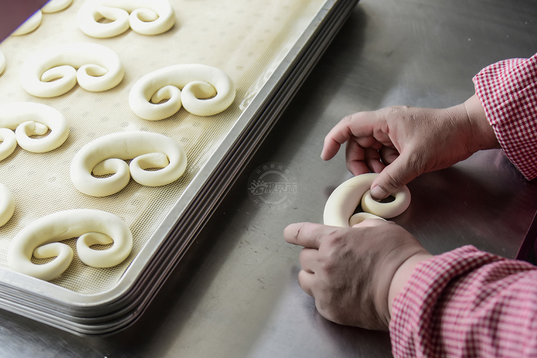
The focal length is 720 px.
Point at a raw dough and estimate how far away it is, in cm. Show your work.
Position in the image: (70, 228)
Edge pixels: (8, 253), (129, 231)
Apparent span = √((129 − 8)² + (253 − 231)²) = 123 px
Physical span ≈ 11.5 cm
Depth = focal length × physical span ÷ apparent span = 720 × 11.5 ÷ 123 = 67.3 cm
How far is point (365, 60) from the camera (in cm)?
88.1
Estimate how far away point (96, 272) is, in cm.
66.4
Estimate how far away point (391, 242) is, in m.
0.603
